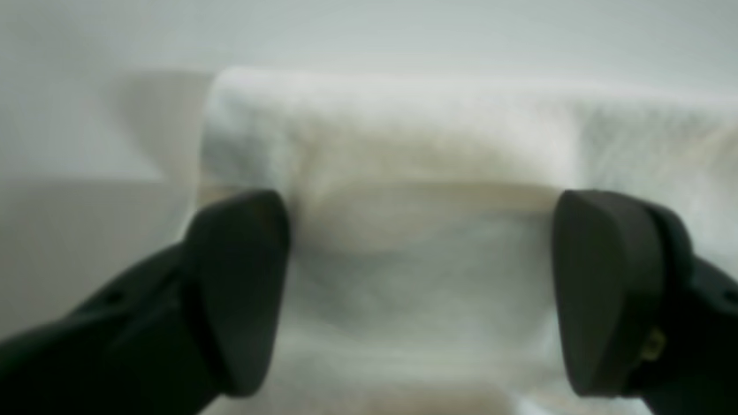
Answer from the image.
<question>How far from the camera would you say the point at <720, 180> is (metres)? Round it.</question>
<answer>0.11 metres.</answer>
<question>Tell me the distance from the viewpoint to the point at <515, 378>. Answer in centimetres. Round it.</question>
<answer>12 centimetres.</answer>
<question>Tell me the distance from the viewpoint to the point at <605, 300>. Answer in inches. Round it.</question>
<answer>3 inches.</answer>
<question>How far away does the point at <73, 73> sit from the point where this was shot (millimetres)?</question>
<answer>134 millimetres.</answer>
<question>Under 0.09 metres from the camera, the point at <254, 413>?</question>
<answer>No.</answer>
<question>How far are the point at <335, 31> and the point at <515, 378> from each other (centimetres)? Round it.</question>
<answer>10 centimetres.</answer>
